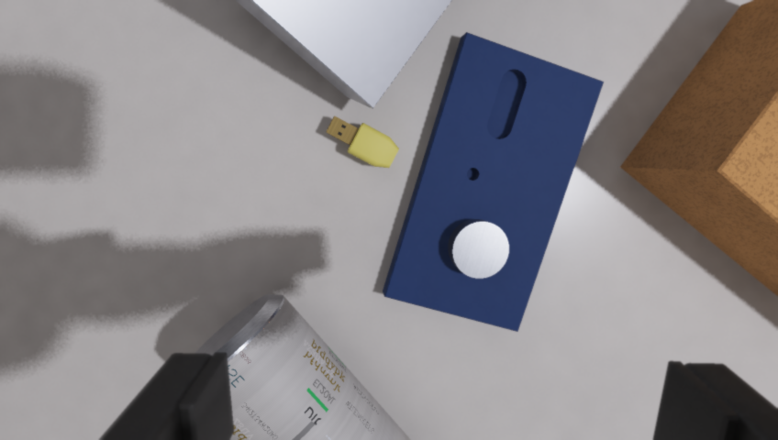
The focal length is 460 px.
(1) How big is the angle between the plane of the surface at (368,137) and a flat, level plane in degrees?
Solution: 0
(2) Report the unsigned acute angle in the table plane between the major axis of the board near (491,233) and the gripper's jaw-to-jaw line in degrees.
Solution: 74
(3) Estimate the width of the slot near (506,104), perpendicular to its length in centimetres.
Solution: 1.2
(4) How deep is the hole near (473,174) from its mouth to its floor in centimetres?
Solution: 0.4
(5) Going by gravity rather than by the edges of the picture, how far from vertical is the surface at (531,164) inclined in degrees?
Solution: 90
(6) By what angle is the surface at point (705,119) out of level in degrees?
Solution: 90
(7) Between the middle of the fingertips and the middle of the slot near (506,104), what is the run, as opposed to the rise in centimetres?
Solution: 8.8
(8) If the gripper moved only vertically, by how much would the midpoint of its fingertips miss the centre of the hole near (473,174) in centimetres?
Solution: 5.5
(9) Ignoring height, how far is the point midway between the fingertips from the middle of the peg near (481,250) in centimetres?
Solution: 4.4
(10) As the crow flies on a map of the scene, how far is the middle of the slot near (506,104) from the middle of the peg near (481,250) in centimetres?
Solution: 6.6
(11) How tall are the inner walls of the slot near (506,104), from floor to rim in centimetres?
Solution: 0.5
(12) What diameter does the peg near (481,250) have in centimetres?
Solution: 2.6
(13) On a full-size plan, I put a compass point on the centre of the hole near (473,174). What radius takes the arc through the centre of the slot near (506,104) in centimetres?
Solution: 3.4
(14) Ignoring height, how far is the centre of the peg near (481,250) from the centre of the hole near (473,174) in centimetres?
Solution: 3.4
